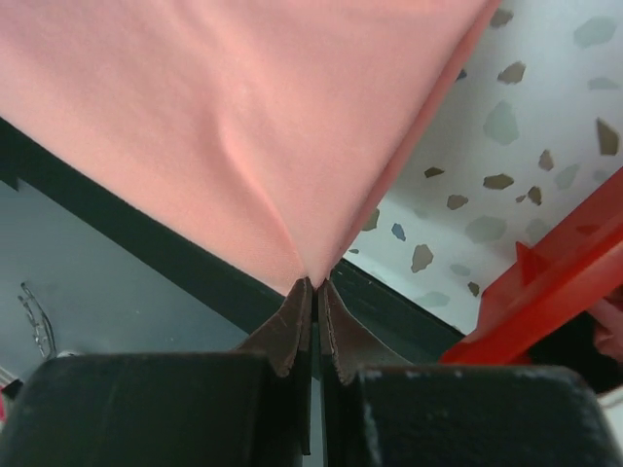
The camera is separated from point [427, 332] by 0.252 m.
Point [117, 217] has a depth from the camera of 0.307 m.
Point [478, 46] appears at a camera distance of 0.170 m.
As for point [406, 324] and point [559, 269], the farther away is point [406, 324].
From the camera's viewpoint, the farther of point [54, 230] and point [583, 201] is point [54, 230].
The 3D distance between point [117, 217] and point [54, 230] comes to 0.097 m.
